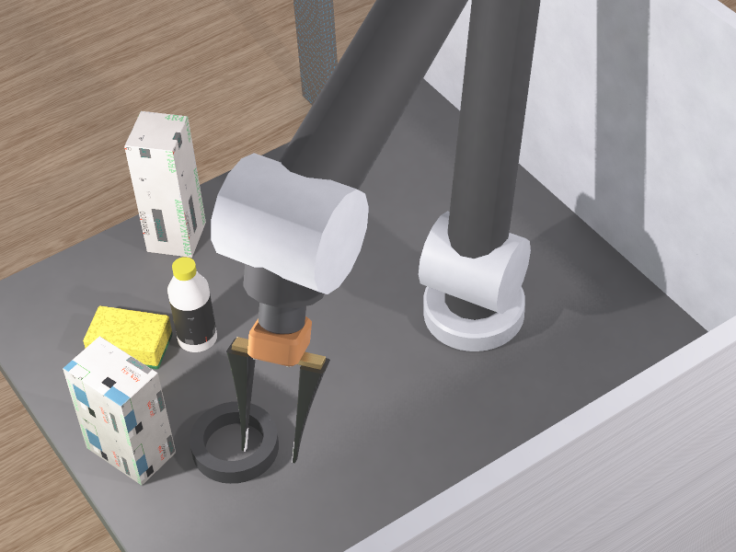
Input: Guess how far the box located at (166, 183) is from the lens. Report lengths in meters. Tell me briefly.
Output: Somewhere near 2.0 m.
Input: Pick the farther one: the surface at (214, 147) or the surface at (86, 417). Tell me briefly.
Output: Looks like the surface at (214, 147).
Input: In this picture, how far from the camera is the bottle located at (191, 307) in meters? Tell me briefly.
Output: Roughly 2.0 m.
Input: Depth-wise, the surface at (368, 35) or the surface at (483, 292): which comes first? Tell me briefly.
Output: The surface at (368, 35) is closer to the camera.
